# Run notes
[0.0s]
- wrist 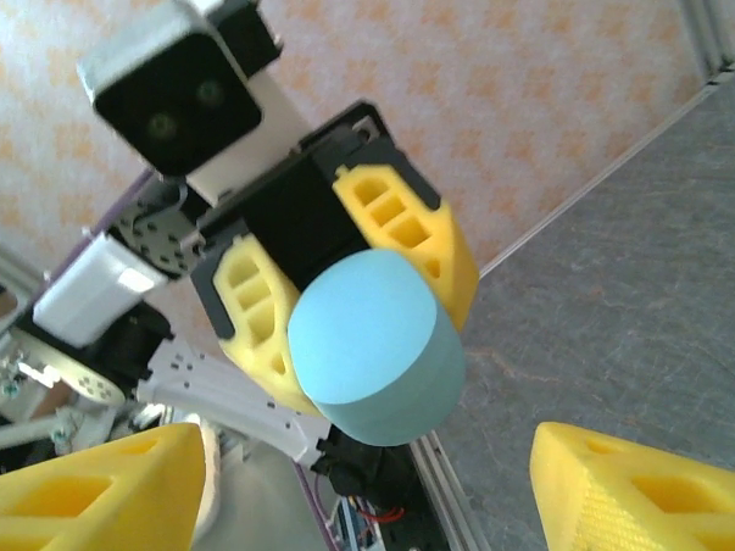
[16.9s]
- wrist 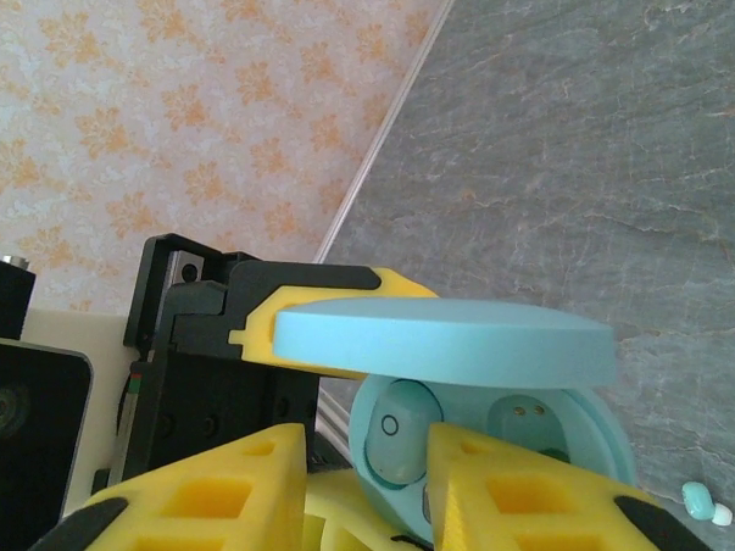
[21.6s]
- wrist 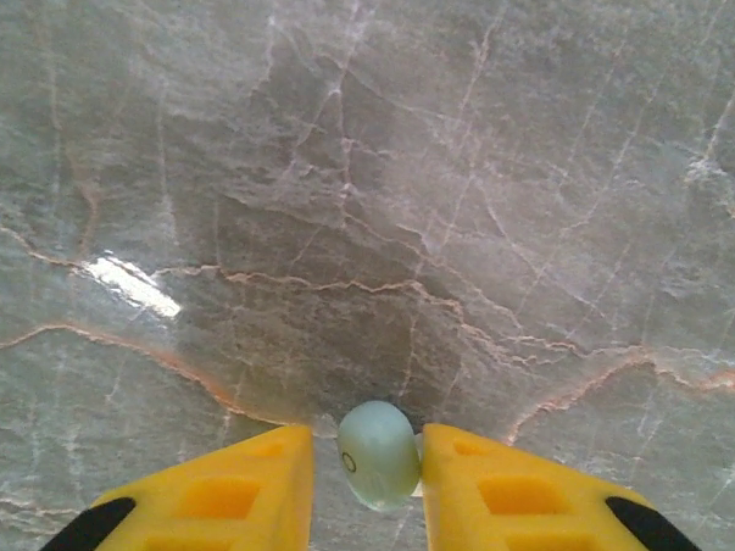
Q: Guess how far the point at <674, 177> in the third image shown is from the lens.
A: Its depth is about 9.4 cm.
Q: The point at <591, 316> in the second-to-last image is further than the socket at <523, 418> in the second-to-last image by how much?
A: Close to 29.2 cm.
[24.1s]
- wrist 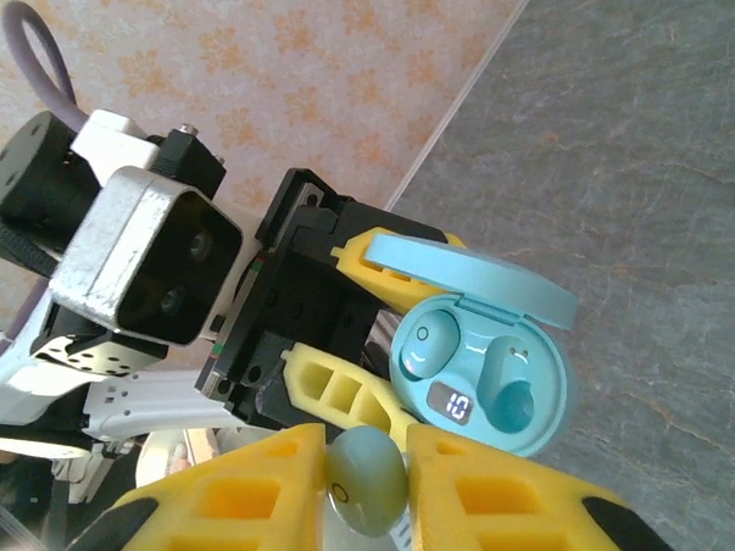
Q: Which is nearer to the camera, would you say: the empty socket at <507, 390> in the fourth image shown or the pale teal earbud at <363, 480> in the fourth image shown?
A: The closer one is the pale teal earbud.
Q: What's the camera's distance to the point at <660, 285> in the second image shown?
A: The point at <660, 285> in the second image shown sits about 35.7 cm away.
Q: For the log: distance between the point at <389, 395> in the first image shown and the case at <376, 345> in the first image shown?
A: approx 1.3 cm
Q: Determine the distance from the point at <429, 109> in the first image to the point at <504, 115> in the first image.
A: Estimated: 12.5 cm.
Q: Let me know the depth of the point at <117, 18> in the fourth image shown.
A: Estimated at 51.6 cm.
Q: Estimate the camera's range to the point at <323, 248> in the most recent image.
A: That's 16.8 cm.
